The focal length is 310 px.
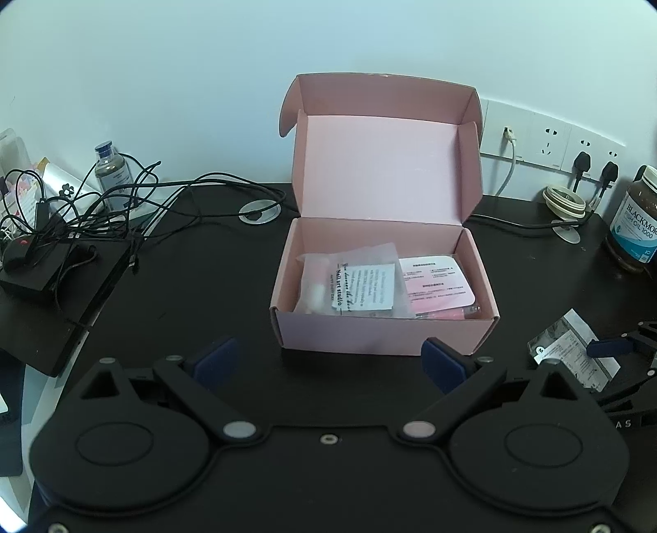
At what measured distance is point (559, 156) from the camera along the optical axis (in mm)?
391

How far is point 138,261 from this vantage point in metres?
0.347

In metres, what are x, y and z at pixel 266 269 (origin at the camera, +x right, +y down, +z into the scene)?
(-0.070, 0.001, 0.334)

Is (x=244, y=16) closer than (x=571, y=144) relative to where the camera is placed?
Yes

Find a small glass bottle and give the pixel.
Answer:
[110,168]

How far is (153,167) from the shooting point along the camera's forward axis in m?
0.447

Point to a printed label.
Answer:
(361,287)

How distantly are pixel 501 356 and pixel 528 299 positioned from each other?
0.092 m

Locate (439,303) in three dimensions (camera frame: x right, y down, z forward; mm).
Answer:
(89, 28, 238)

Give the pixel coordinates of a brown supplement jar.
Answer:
[637,222]

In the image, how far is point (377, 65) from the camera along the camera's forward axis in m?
0.356

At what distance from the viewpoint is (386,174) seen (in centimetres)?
29.2

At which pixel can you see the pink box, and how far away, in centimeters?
[382, 332], 23.0 centimeters

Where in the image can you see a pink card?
(435, 283)

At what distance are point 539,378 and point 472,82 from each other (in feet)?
1.439

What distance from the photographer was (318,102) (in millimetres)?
276

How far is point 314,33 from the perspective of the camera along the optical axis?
33.1 centimetres

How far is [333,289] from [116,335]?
23.6 cm

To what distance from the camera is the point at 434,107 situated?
26.4 cm

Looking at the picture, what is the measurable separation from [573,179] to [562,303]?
0.301 meters

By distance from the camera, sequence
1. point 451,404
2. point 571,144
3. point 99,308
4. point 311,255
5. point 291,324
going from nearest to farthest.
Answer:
point 451,404 → point 291,324 → point 311,255 → point 99,308 → point 571,144

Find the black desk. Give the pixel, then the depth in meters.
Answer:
(185,295), 0.305 meters

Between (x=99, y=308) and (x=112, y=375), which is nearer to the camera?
(x=112, y=375)
